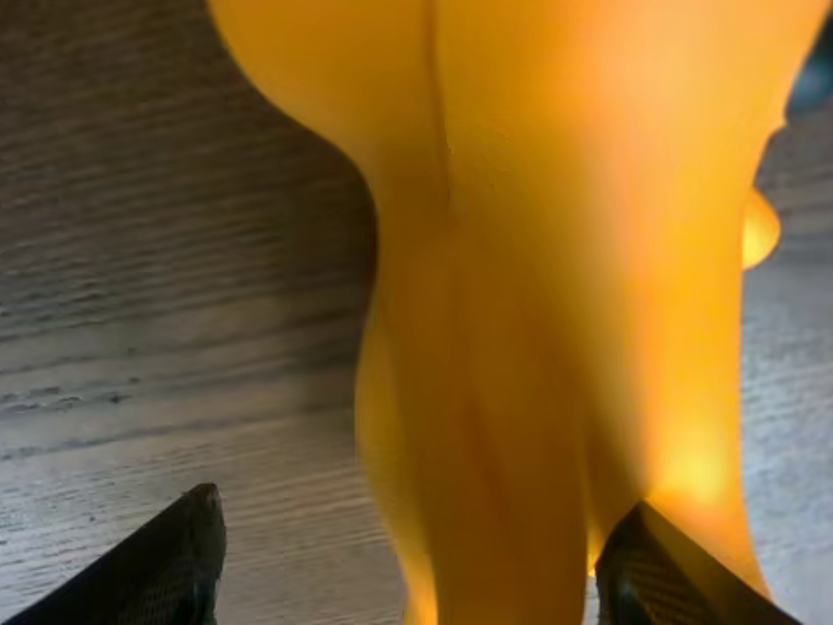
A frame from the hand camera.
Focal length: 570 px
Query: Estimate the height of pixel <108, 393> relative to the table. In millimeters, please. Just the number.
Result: 0
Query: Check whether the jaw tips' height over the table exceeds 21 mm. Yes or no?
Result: Yes
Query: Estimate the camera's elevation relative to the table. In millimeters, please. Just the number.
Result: 114
